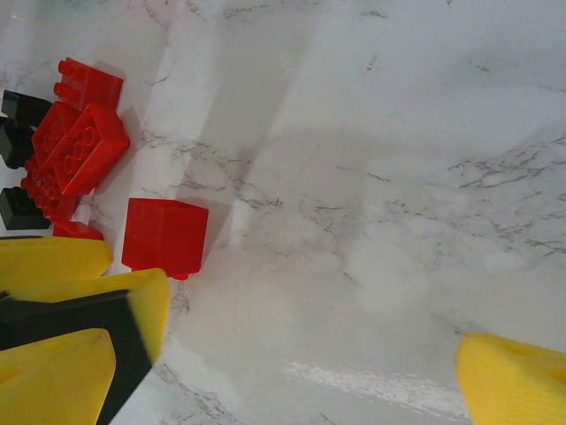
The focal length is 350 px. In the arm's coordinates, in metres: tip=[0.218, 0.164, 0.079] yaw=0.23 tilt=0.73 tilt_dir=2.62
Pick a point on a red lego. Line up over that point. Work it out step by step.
Red lego: at (165, 229)
Where the gripper would land: (372, 304)
Offset right in the picture ≈ -0.098 m
Offset up in the picture ≈ 0.031 m
Picture right, in the arm's axes = (cos(yaw), sin(yaw)) = (cos(0.23), sin(0.23)) = (0.974, 0.228)
Picture up, in the arm's axes = (-sin(yaw), cos(yaw)) = (-0.228, 0.974)
Move = offset right × picture right + offset up × picture up = -0.098 × (0.974, 0.228) + 0.031 × (-0.228, 0.974) = (-0.103, 0.008) m
Target = tip + move = (0.218, 0.164) + (-0.103, 0.008) = (0.115, 0.172) m
Distance to move = √((-0.103)² + 0.008²) = 0.103 m
Lined up before moving (within 0.02 m)? 0.103 ≥ 0.02, so no
